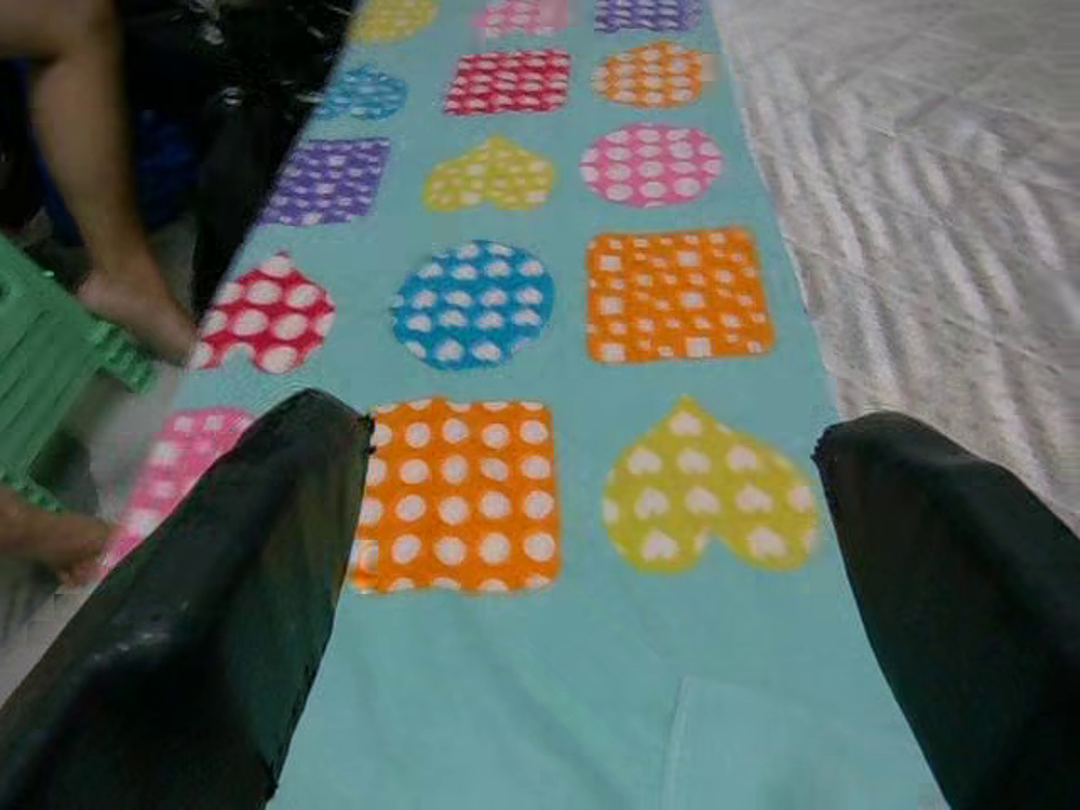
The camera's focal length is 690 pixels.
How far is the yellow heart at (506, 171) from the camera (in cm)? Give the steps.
Physical size ~ 12.0 cm
Edges: (430, 175), (554, 170)
Size in the image = sqrt((554 - 430)**2 + (175 - 170)**2) = 124 px
Distance from the camera = focal length * physical size / size in the image = 690 * 12.0 / 124 = 66.8 cm
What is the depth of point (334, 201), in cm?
65.2
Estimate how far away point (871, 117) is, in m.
0.670
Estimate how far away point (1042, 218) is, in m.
0.561
